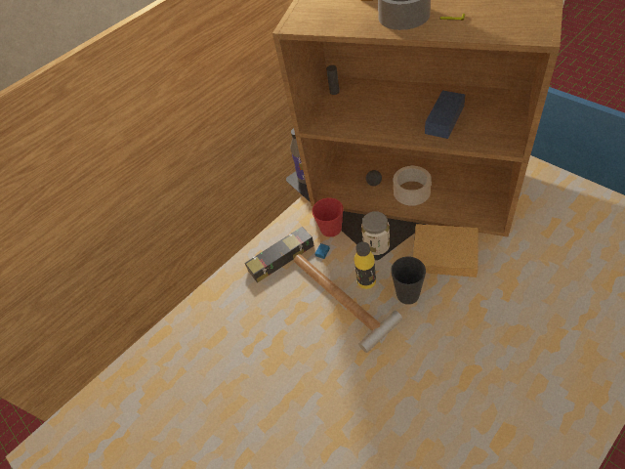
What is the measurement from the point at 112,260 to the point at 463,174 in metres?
1.00

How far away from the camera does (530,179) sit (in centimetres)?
129.5

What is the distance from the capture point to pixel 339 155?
1432 mm

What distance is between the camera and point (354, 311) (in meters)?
1.11

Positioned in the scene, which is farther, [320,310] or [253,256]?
[253,256]

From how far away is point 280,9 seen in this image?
1.41m

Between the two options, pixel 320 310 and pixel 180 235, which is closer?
pixel 320 310

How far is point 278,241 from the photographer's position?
124.1 cm

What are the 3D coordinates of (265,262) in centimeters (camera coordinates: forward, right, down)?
(120.8, -11.5, 6.8)

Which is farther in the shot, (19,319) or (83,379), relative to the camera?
(83,379)

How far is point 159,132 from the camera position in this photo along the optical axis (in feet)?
4.31

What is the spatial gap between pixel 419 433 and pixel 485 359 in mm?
208

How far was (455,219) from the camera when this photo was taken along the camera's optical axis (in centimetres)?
123.5

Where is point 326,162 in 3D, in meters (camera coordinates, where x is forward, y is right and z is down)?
(1.373, 0.039, -0.198)

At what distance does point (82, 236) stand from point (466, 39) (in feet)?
3.38

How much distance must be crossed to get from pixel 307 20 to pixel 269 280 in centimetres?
59.6

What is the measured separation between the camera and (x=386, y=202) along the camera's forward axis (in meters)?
1.30

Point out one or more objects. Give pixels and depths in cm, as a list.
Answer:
- hammer (353, 307): 111.4 cm
- cylinder (333, 79): 117.3 cm
